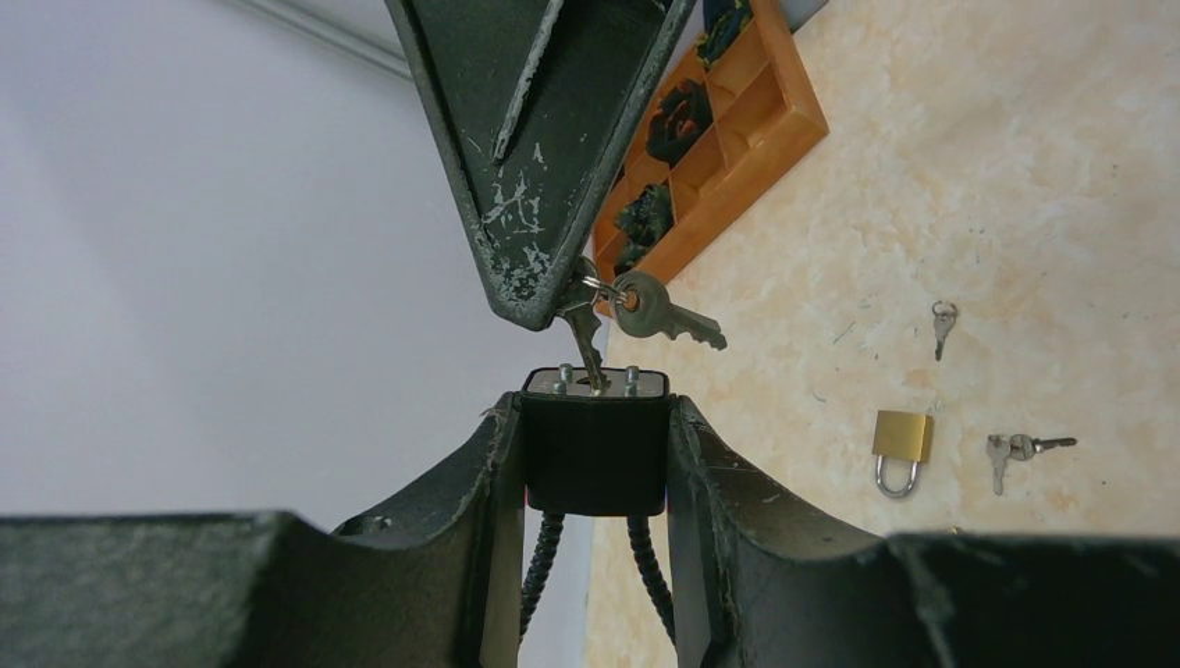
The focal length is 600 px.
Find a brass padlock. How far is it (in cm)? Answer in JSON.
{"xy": [903, 434], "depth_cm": 39.6}
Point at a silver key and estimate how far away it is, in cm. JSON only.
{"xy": [575, 306], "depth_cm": 13.0}
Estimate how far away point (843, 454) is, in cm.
44.6
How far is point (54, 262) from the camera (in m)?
0.56
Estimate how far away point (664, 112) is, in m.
0.72
